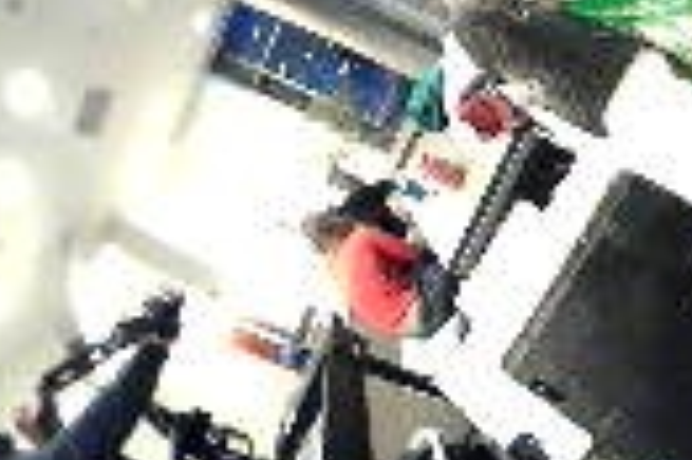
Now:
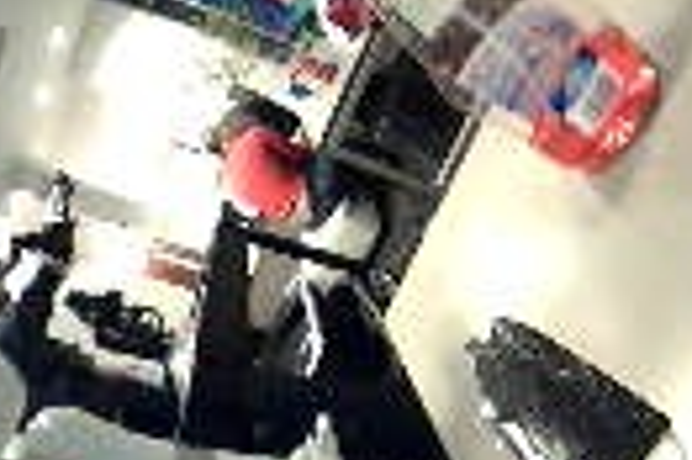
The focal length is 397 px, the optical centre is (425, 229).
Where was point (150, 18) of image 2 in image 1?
[255, 98]
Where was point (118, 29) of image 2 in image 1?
[224, 106]
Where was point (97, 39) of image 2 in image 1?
[202, 115]
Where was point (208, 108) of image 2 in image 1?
[309, 190]
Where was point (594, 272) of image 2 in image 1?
out of view
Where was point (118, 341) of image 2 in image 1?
out of view
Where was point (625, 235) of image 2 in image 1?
out of view
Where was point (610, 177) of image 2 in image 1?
out of view
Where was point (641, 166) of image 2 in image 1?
out of view
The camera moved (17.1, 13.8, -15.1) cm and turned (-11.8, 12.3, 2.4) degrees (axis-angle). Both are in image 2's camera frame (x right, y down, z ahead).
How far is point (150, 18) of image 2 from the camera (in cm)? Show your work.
In image 1: (255, 98)
Lens distortion: too large to triangulate
Depth by eye ≈ 439.5 cm
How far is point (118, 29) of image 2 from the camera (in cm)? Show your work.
In image 1: (224, 106)
Lens distortion: too large to triangulate
Depth by eye ≈ 420.4 cm
